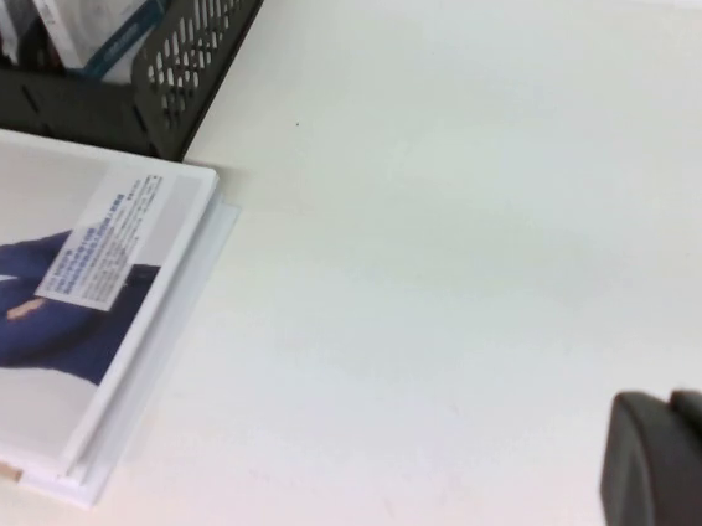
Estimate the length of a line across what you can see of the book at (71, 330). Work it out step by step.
Actual span ≈ 22.4 cm
Edges: (41, 490), (105, 151)
Span in pixels = √((105 − 41)² + (490 − 151)²) = 345 px
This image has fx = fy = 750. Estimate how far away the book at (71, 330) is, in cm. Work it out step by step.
Distance = focal length × actual span ÷ span in pixels = 750 × 22.4 ÷ 345 = 48.7 cm
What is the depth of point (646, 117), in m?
0.556
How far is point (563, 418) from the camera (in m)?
0.431
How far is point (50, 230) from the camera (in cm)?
49.1
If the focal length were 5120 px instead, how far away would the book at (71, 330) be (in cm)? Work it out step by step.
Distance = focal length × actual span ÷ span in pixels = 5120 × 22.4 ÷ 345 = 332.4 cm
